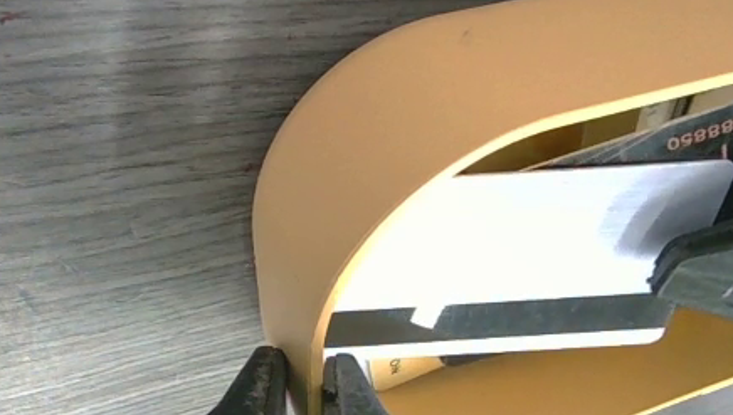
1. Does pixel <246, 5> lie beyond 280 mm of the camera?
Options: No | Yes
No
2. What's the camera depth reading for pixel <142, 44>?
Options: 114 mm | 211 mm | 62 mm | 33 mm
114 mm
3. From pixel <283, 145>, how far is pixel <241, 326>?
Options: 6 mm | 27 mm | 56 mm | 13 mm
56 mm
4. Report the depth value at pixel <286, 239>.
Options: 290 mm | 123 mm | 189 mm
123 mm
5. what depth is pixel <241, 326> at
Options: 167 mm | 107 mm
167 mm
